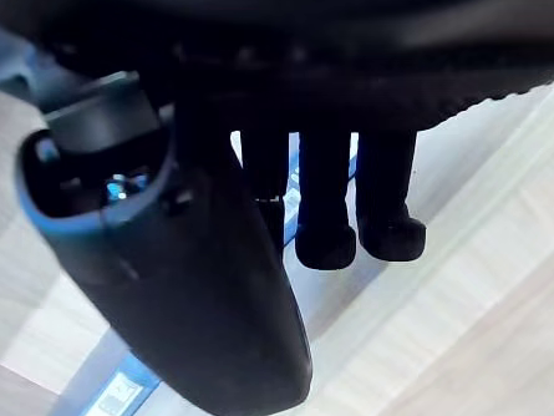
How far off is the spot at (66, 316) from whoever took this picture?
17 in, roughly.

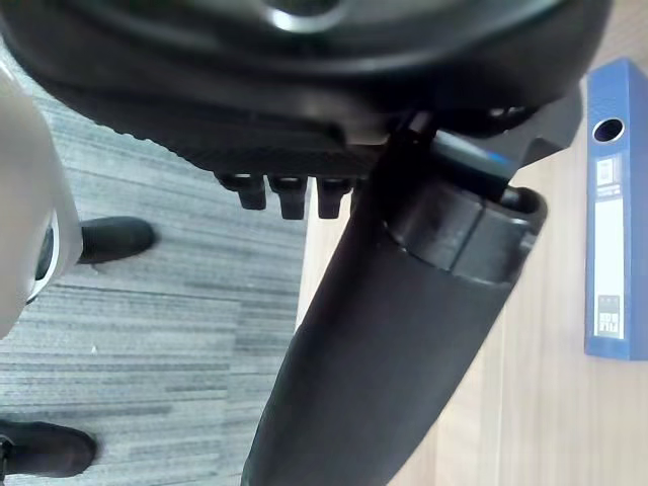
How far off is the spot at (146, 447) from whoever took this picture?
20 in, roughly.

